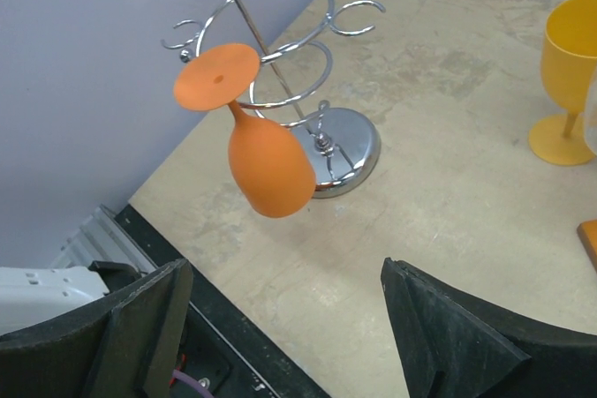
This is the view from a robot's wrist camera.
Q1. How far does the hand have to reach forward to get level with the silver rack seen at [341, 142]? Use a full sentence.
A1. For the fingertips to be even with the silver rack seen at [341, 142], the arm must advance 33.5 cm.

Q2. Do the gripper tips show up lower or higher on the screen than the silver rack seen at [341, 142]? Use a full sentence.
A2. In the picture, the gripper tips appear lower than the silver rack seen at [341, 142].

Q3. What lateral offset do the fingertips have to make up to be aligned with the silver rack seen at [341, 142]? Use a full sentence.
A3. To be in line with the silver rack seen at [341, 142], the fingertips should slide 7.1 cm to the right.

